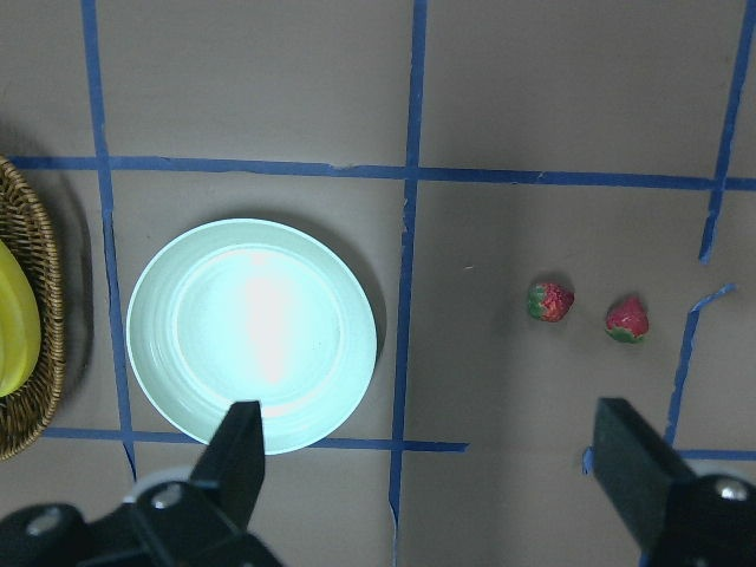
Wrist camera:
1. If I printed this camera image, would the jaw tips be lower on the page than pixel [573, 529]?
no
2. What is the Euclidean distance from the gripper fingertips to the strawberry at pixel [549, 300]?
around 28.9 centimetres
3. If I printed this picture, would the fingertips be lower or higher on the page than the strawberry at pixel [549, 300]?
lower
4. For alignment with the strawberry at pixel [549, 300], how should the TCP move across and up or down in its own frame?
right 10.7 centimetres, then down 3.1 centimetres
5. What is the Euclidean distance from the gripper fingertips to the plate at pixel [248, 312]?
around 31.6 centimetres
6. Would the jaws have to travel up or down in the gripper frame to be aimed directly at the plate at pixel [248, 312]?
down
